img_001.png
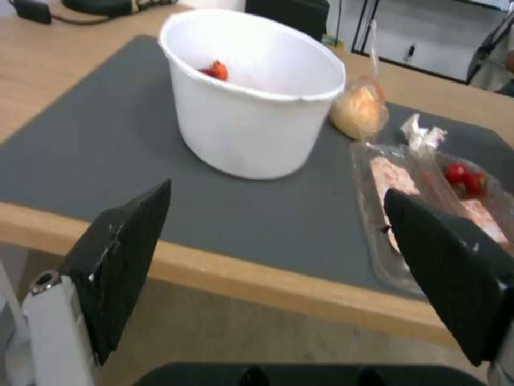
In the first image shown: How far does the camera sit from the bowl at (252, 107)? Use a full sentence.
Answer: The distance between the lens and the bowl at (252, 107) is 24.6 centimetres.
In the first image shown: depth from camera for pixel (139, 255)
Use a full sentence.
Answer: Looking through the camera, pixel (139, 255) is about 9.4 centimetres away.
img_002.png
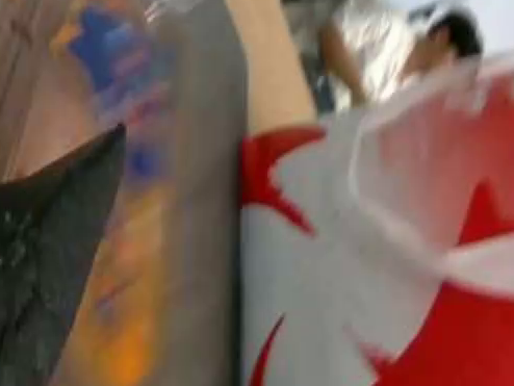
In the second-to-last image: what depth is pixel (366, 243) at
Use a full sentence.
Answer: Pixel (366, 243) is at a depth of 28.6 centimetres.
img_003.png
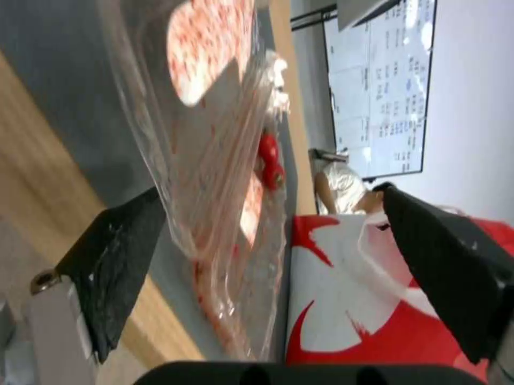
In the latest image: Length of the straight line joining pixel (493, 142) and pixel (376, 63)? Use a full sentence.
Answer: A string stretched from pixel (493, 142) to pixel (376, 63) would measure 133.6 centimetres.
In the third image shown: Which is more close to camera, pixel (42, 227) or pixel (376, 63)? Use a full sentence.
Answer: Weighing pixel (42, 227) against pixel (376, 63) for camera distance, the nearer is pixel (42, 227).
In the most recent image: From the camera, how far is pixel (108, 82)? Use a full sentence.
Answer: Pixel (108, 82) has a depth from the camera of 11.2 centimetres.
